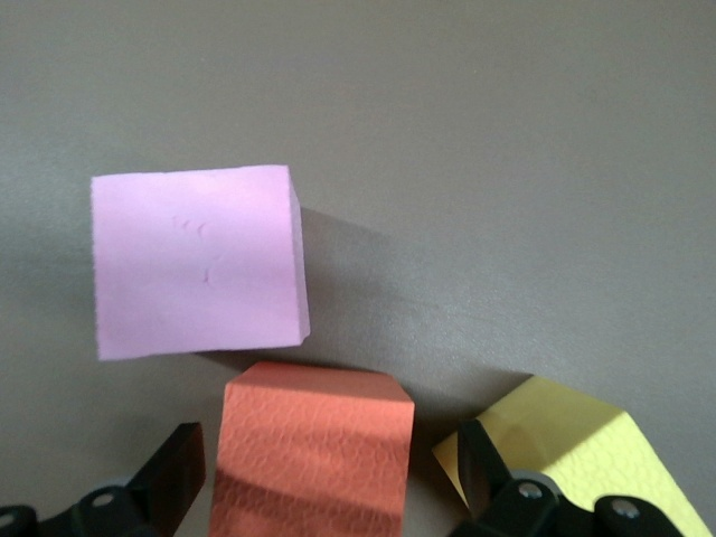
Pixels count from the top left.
Query: Measure how far the orange cube seen at (316,448) is from the gripper's fingertips. I need it in meters.
Result: around 0.034 m
